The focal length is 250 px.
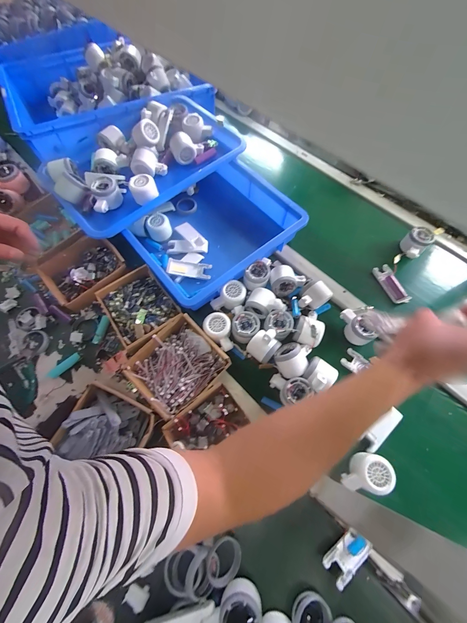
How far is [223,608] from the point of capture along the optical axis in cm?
33.9

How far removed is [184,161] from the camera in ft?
2.193

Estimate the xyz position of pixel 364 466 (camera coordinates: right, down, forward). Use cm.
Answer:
(22.4, 26.5, 42.8)

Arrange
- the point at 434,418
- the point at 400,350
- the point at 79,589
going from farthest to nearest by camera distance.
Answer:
the point at 434,418 → the point at 400,350 → the point at 79,589

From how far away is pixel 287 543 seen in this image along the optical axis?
0.408 m

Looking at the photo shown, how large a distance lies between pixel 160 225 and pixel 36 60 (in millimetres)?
890

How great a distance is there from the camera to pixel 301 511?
0.428m

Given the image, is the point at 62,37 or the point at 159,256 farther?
the point at 62,37

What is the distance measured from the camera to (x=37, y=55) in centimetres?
89.2

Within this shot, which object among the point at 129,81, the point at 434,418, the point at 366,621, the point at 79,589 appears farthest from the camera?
the point at 129,81

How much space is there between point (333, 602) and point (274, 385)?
1.061ft

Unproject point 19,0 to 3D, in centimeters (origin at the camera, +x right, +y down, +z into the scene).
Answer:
(-82.0, -118.9, 95.6)

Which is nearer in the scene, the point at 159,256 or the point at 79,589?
the point at 79,589

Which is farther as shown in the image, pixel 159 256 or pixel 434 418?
pixel 159 256

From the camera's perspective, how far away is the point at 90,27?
893 mm

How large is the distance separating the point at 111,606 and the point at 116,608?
10 mm

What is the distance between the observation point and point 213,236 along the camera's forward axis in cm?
69.5

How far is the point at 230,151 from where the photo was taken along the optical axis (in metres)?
0.687

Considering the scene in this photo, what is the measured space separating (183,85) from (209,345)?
861 mm

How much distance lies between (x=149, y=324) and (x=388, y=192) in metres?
0.777

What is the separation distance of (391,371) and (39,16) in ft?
5.437

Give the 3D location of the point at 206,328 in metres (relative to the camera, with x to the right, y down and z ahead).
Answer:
(-0.058, 0.037, 0.528)

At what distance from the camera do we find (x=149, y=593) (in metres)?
0.384
